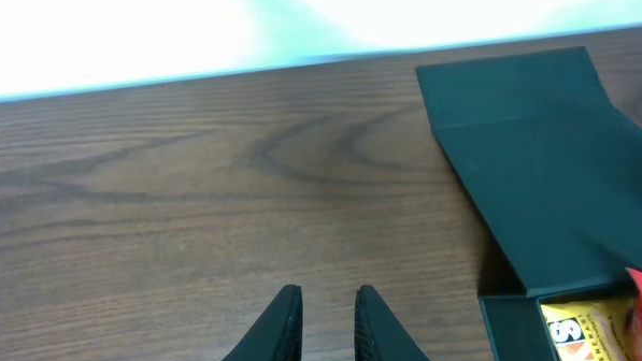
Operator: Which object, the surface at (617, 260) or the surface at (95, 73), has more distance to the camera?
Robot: The surface at (95, 73)
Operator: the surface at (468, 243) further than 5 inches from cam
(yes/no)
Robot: Yes
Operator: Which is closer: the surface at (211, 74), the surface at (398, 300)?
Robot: The surface at (398, 300)
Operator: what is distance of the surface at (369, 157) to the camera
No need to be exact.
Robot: 14 inches
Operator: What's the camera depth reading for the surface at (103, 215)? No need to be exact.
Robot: 13 inches
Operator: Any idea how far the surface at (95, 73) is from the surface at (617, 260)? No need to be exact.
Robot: 20 inches
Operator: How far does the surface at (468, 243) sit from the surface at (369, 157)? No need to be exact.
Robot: 5 inches
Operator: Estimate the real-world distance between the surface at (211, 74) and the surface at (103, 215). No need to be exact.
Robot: 7 inches
